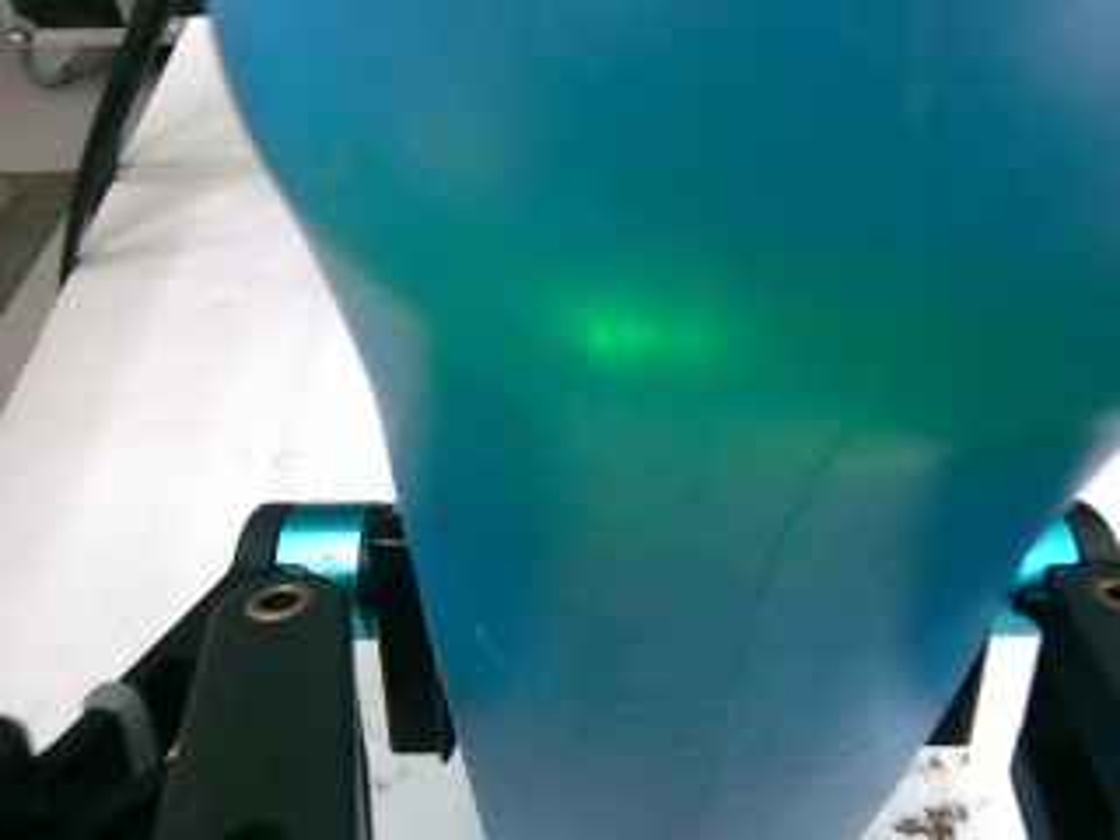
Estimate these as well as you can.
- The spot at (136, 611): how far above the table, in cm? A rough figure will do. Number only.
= 0
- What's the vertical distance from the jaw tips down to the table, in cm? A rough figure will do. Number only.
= 9
